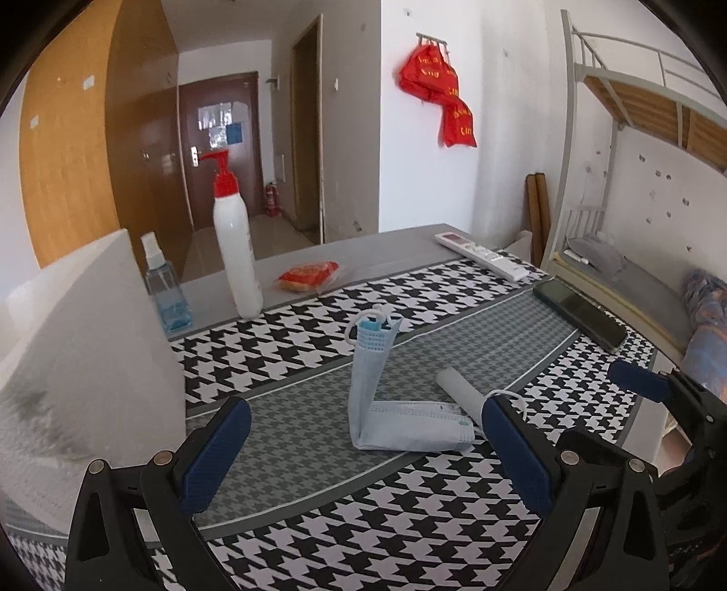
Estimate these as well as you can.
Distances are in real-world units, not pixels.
Input: What's the length of the vector from the point at (321, 81) to the point at (217, 117)?
Output: 1.99 m
Input: What's the length of the vector from the point at (353, 143) to the point at (290, 490)?
Output: 1.64 m
Input: What's the length of the vector from the point at (377, 111) to the point at (480, 270)?
Output: 1.13 m
Input: Which has the lower depth value, the point at (246, 175) or the point at (480, 270)?
Output: The point at (480, 270)
Input: the point at (290, 490) further from lens than the point at (217, 117)
(yes/no)
Output: No
Input: Which is nearer in depth, the point at (377, 111) or the point at (353, 143)?
Output: The point at (377, 111)
Input: Estimate depth: the point at (321, 81).
Output: 1.43 m
